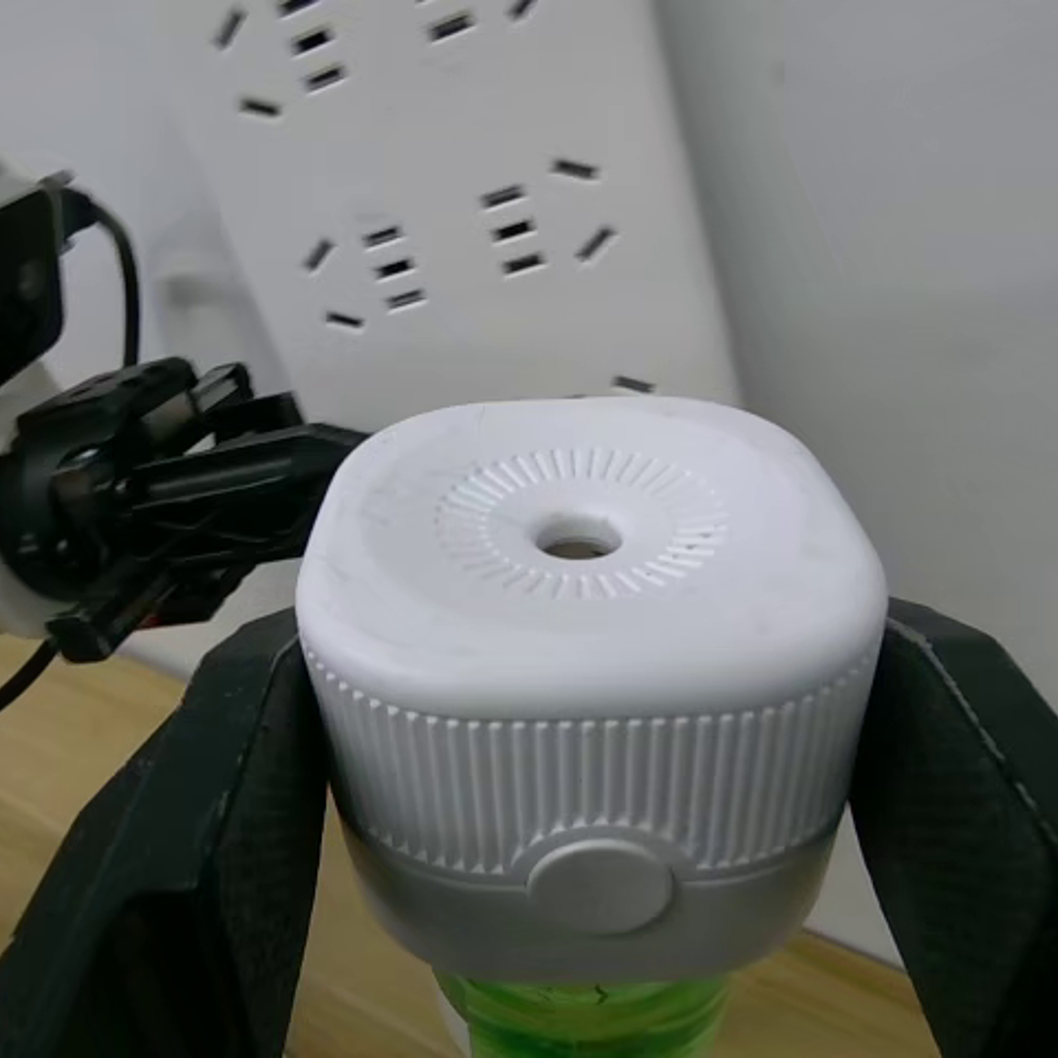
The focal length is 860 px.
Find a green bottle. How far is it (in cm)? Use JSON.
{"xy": [514, 1019], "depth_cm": 9.5}
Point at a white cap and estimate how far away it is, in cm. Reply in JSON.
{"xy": [594, 618], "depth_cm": 7.3}
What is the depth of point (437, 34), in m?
0.155
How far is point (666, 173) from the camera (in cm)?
15.9
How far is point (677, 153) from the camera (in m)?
0.157
